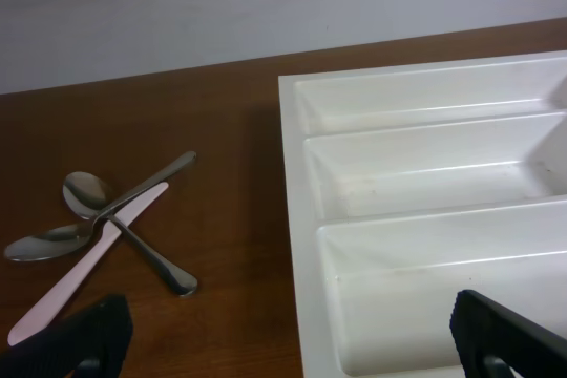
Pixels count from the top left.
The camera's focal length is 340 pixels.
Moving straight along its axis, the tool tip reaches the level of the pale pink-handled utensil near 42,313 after 11.2 centimeters.
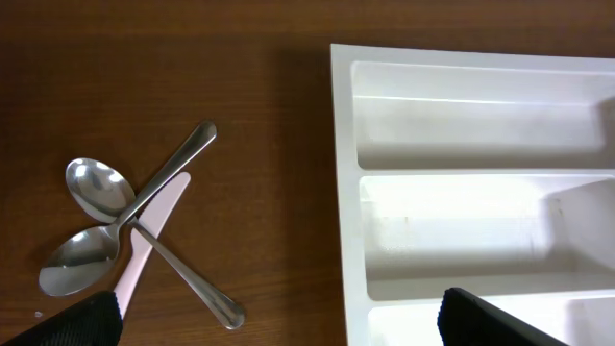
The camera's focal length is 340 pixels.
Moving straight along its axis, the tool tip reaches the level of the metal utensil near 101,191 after 18.2 centimeters.
